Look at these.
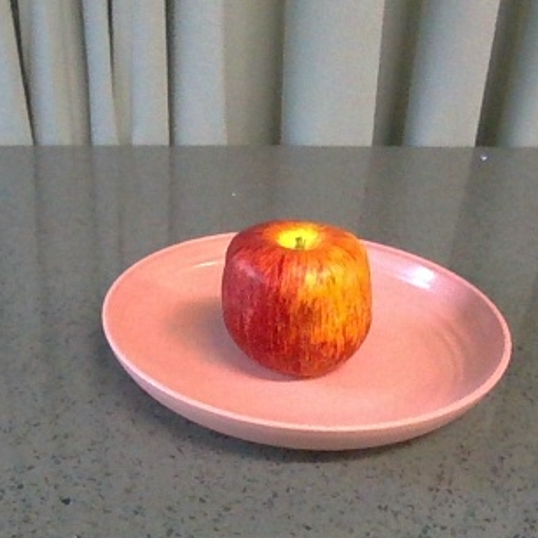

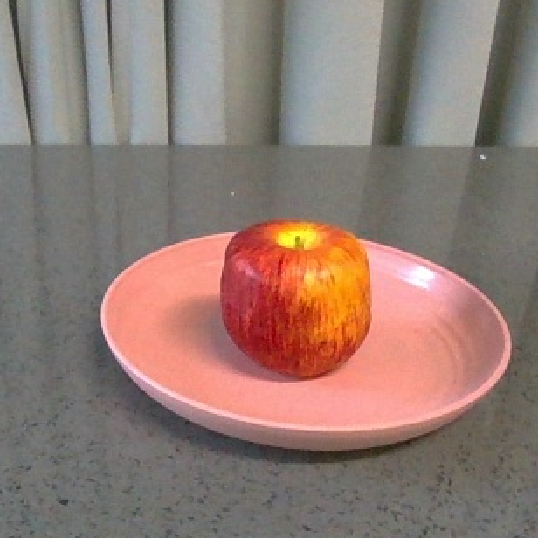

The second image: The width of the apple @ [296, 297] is 6.8 cm.
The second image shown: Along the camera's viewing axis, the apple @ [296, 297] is 29.8 cm out.
